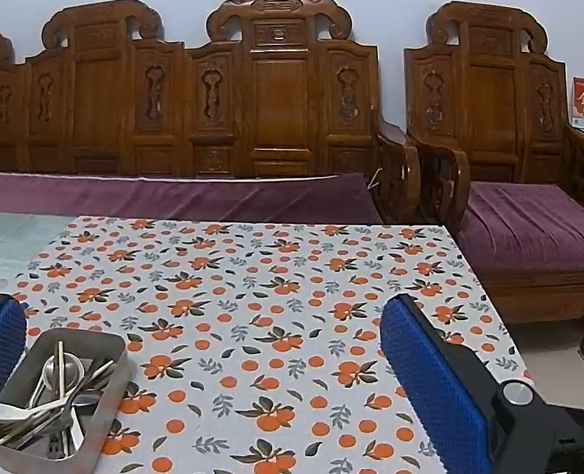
**Question:** Depth of point (x=202, y=346) from the viewer? Use meters.
**Answer:** 0.59m

**Question:** Say the depth of point (x=375, y=431). Use meters.
**Answer:** 0.47m

**Question:** Measure how far point (x=550, y=83) and point (x=99, y=74) are from each other. Use meters.
**Answer:** 1.78m

**Question:** Estimate the camera's range to point (x=550, y=83). Use meters.
**Answer:** 1.44m

**Question:** As seen in the photo, which lies farther from the camera: point (x=550, y=121) or point (x=448, y=202)?
**Answer:** point (x=550, y=121)

